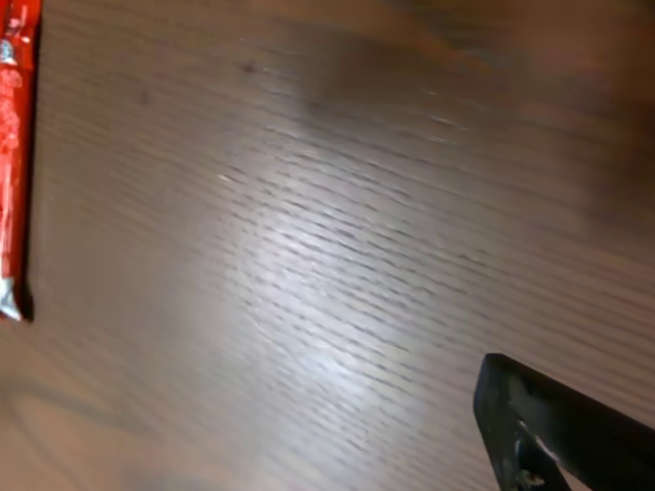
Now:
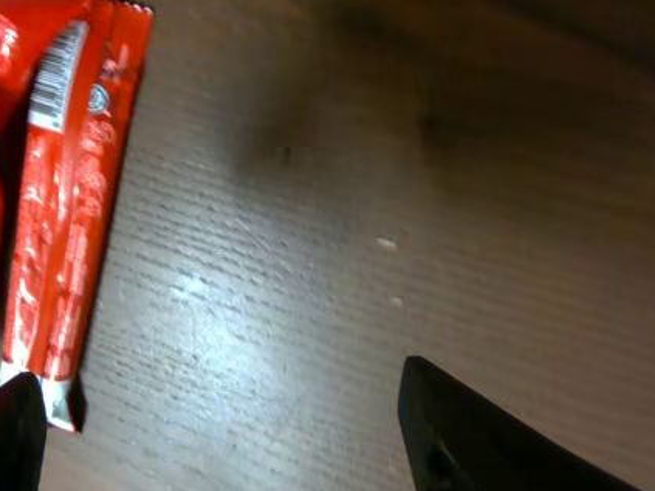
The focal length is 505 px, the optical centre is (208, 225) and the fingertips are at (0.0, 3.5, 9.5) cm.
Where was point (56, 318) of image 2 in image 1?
out of view
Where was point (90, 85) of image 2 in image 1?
out of view
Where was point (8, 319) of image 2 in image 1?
out of view
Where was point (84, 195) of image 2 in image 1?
[5, 130]
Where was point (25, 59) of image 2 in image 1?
out of view
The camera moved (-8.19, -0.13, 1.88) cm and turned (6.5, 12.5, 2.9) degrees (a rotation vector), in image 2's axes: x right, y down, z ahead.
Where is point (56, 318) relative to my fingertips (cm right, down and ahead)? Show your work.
Match in image 1: out of view, so can't triangulate
Estimated depth ≈ 16.6 cm
Right of the camera = (x - centre x) × depth / focal length = (56 - 208) × 16.6 / 505 = -5.0 cm
Down from the camera = (y - centre y) × depth / focal length = (318 - 225) × 16.6 / 505 = 3.1 cm
From the fingertips = (right, down, depth) - fingertips = (-5.0, 3.1, 16.6) - (0.0, 3.5, 9.5) = (-5.0, -0.4, 7.1) cm
Would closing now pinch that exact spot? no
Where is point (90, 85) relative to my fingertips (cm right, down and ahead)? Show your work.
Match in image 1: out of view, so can't triangulate
Estimated depth ≈ 14.6 cm
Right of the camera = (x - centre x) × depth / focal length = (90 - 208) × 14.6 / 505 = -3.4 cm
Down from the camera = (y - centre y) × depth / focal length = (85 - 225) × 14.6 / 505 = -4.0 cm
From the fingertips = (right, down, depth) - fingertips = (-3.4, -4.0, 14.6) - (0.0, 3.5, 9.5) = (-3.4, -7.5, 5.1) cm
Would closing now pinch that exact spot? no
